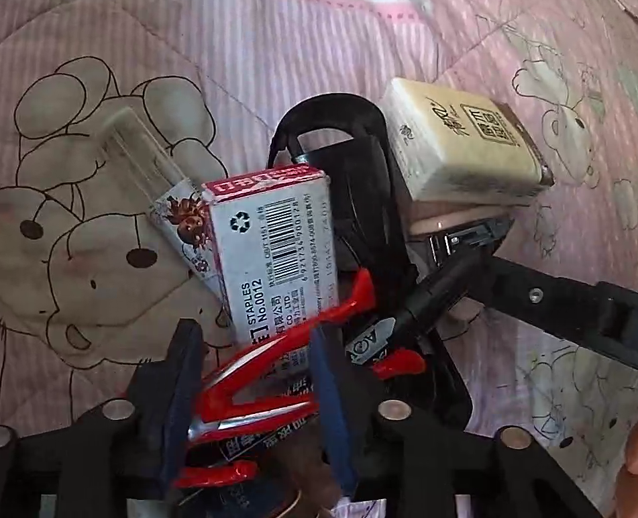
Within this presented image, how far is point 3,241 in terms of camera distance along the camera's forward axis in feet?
0.37

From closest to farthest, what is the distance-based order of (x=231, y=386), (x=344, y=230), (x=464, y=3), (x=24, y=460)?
(x=24, y=460)
(x=231, y=386)
(x=344, y=230)
(x=464, y=3)

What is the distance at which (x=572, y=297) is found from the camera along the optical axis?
0.404ft

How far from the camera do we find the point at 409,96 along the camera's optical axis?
0.16 m

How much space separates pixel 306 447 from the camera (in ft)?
0.50

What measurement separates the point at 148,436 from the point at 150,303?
0.07 metres

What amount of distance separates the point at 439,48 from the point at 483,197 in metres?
0.09

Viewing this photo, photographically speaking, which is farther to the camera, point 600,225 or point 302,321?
point 600,225

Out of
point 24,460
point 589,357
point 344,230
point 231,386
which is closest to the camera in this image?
point 24,460

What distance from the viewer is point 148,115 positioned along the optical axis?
0.14 m

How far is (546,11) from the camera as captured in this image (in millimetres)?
271

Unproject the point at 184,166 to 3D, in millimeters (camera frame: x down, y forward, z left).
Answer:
(-34, 142, 49)

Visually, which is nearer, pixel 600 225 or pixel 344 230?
pixel 344 230

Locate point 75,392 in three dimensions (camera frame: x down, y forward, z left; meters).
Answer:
(0.049, 0.120, 0.082)

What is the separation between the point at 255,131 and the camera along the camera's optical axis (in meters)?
0.15

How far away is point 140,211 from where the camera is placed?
0.441ft

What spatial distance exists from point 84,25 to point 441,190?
0.526 ft

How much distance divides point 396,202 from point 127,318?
10.8 centimetres

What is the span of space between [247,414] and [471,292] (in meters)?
0.10

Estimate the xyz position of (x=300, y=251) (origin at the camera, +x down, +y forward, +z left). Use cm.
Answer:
(-0.2, 12.7, 0.6)

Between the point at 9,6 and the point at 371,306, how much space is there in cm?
19.0

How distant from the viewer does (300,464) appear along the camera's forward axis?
152 mm

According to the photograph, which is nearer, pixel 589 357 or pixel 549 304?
pixel 549 304
